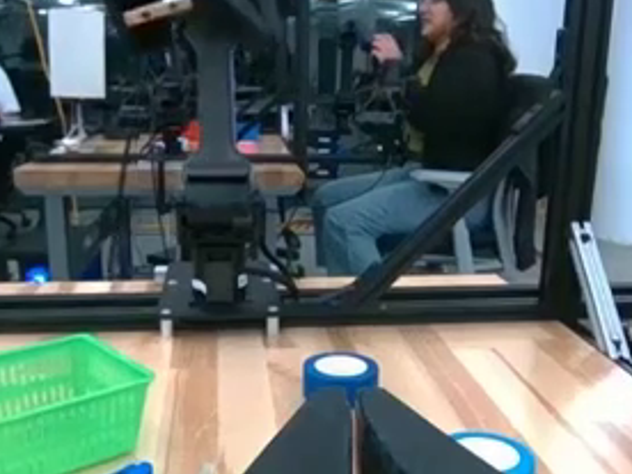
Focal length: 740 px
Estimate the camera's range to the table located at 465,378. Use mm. 643 mm
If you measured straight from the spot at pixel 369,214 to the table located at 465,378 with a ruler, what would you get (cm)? 165.3 cm
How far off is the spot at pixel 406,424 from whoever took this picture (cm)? 9.0 cm
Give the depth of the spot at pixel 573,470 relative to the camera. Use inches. 19.4 in
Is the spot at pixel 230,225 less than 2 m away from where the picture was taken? Yes
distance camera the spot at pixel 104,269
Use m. 2.606 m
